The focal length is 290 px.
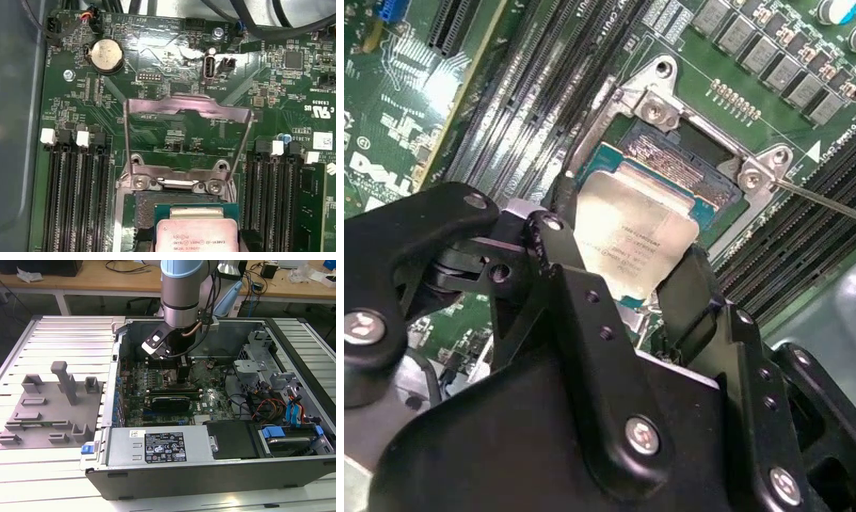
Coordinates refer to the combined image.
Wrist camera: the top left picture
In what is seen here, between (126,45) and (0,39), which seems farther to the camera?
(126,45)

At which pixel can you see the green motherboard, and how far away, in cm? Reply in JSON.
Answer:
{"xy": [290, 98], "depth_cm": 18.9}

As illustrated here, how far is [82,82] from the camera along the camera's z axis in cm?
19.0

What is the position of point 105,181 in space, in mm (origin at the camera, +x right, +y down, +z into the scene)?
(-40, 36, 184)

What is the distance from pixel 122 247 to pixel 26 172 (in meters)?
0.076

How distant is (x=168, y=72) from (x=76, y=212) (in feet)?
0.355

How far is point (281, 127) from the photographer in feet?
0.617

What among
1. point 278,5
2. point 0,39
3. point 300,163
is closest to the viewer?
point 0,39

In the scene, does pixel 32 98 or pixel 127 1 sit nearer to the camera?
pixel 32 98

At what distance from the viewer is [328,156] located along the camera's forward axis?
186 mm

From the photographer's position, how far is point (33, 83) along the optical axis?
18.4 cm

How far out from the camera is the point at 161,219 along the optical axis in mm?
146

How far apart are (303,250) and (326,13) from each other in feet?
0.554

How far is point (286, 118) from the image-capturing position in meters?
0.188

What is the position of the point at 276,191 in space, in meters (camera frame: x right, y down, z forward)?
(0.070, 0.043, 0.181)

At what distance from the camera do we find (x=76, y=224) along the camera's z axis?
18.3cm

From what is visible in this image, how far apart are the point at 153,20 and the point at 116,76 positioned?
0.148ft

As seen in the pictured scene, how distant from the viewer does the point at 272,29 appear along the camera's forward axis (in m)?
0.192

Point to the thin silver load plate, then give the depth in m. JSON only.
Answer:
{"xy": [189, 124], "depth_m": 0.188}
